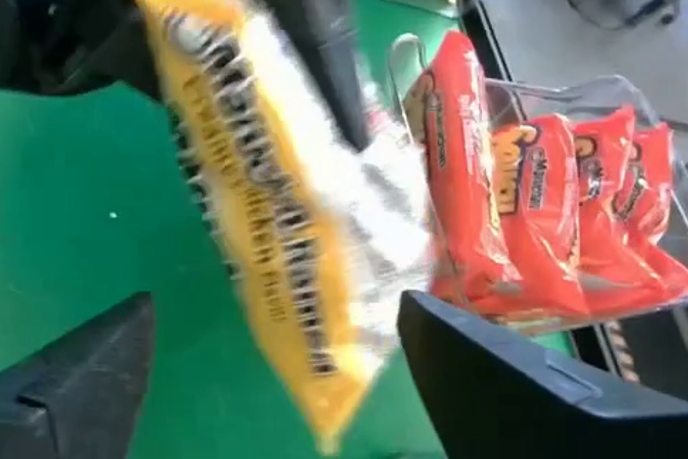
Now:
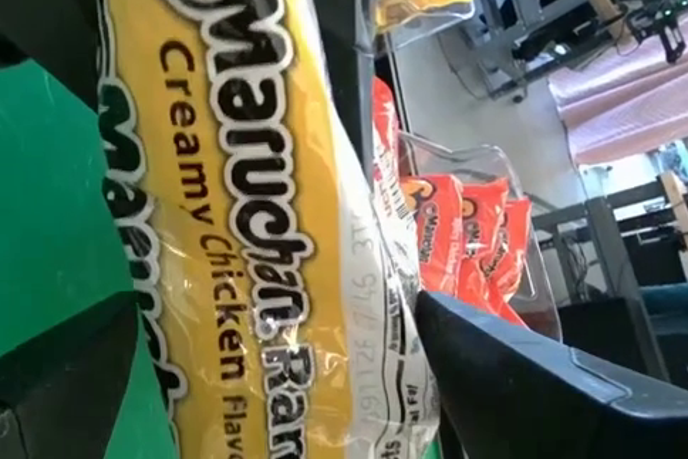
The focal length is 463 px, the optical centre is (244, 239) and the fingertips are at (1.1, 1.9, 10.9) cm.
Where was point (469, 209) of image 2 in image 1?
[588, 147]
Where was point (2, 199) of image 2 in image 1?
[126, 208]
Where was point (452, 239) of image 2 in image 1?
[567, 180]
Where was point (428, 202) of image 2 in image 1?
[534, 147]
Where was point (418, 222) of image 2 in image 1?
[523, 169]
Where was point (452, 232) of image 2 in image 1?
[566, 173]
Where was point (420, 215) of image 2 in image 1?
[525, 161]
